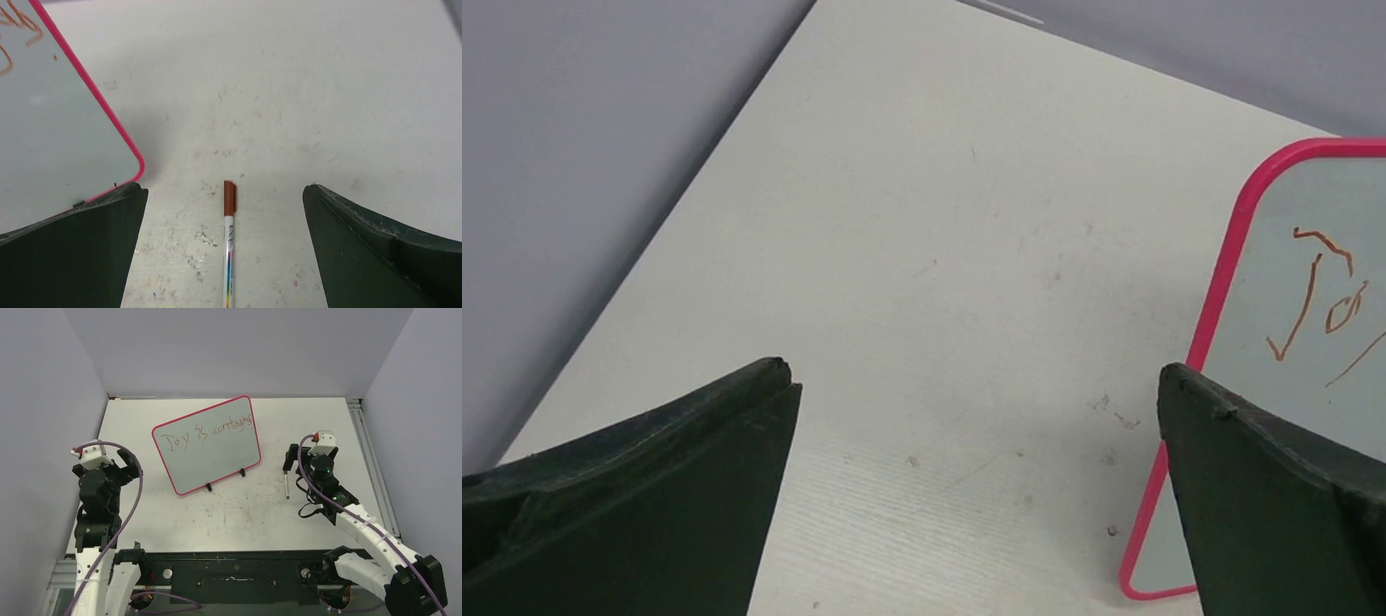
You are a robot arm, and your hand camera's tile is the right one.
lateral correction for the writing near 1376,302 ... Right
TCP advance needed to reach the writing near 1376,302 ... 90 millimetres
